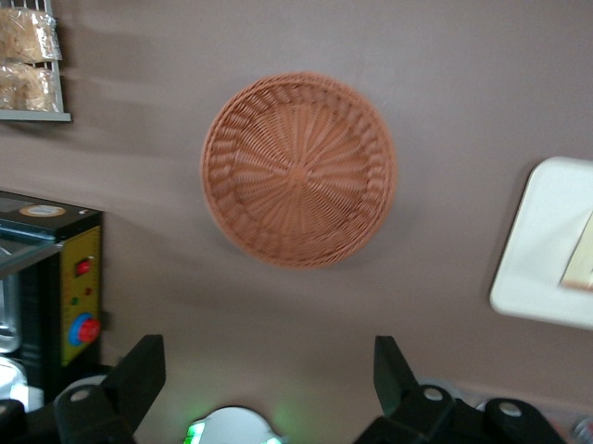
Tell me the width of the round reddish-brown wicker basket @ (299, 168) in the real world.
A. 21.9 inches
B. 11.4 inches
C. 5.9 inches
B.
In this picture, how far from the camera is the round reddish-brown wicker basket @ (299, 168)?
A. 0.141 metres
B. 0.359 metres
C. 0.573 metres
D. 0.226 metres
C.
